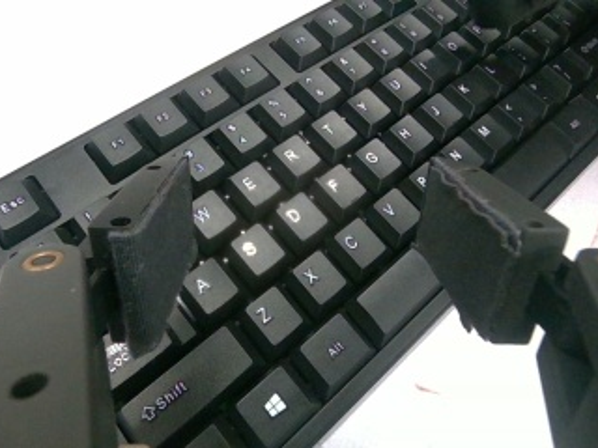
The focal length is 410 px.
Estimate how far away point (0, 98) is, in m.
0.166
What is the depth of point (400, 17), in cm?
18.2
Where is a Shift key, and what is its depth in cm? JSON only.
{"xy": [169, 407], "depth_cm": 10.9}
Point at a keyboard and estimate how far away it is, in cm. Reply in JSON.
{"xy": [380, 88], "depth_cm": 16.5}
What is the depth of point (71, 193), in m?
0.135
